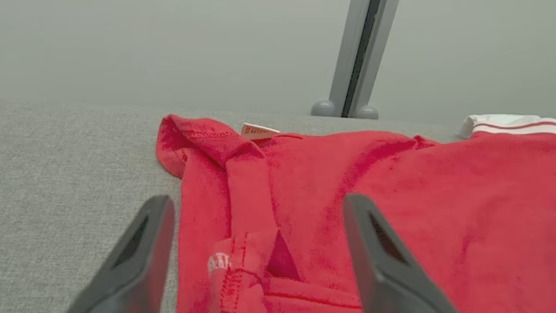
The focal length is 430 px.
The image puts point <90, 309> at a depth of 7.1 centimeters.
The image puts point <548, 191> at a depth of 29.8 centimeters.
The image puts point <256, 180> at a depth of 25.4 centimeters.
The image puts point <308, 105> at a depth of 73.5 centimeters.
